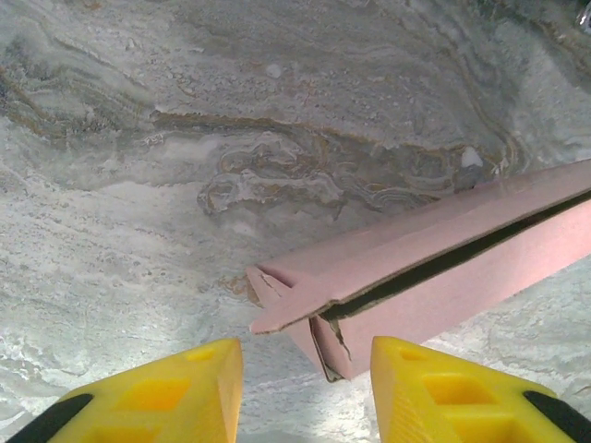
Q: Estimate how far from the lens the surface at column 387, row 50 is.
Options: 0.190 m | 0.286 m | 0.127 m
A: 0.286 m
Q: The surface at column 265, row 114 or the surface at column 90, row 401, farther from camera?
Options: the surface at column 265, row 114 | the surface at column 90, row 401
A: the surface at column 265, row 114
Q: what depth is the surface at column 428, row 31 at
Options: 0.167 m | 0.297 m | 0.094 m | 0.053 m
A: 0.297 m
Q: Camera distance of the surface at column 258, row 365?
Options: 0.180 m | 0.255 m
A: 0.255 m
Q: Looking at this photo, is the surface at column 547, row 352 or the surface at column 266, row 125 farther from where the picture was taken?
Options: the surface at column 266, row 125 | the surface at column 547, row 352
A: the surface at column 547, row 352
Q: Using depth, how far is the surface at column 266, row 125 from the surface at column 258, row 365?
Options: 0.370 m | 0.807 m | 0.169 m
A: 0.169 m
